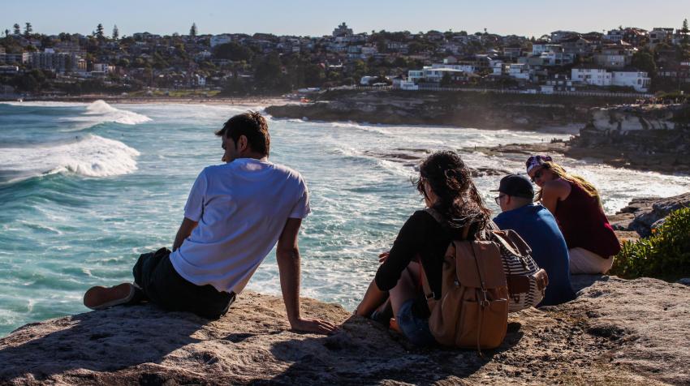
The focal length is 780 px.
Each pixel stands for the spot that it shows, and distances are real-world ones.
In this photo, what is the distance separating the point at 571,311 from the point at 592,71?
7304 centimetres

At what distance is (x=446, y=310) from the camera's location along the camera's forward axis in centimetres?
353

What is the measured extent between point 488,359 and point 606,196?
21009mm

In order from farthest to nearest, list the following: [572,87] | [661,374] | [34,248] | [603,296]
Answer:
[572,87]
[34,248]
[603,296]
[661,374]

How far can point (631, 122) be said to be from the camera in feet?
138

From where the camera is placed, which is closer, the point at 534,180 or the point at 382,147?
the point at 534,180

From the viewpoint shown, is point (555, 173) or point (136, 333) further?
point (555, 173)

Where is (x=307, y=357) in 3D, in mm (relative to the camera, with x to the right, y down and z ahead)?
(-169, 735, 3473)

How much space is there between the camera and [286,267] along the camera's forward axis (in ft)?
12.7

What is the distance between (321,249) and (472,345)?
9.25 metres

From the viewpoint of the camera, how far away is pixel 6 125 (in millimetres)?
47938

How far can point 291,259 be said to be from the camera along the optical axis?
153 inches

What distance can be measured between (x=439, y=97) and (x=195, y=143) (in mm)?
36207

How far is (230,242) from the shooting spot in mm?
3771

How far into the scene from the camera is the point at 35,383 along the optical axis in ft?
9.43

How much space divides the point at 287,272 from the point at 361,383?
89 centimetres

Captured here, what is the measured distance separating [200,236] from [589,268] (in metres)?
3.07

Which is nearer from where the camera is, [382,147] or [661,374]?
[661,374]

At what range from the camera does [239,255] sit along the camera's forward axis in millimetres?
3820

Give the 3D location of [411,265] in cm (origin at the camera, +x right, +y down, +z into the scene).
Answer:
(33, 36, 388)

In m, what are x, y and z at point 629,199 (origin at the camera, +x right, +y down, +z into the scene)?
(8.23, 0.20, 22.48)

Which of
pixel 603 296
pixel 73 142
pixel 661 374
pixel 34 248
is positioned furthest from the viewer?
pixel 73 142

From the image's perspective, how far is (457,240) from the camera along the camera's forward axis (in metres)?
3.52
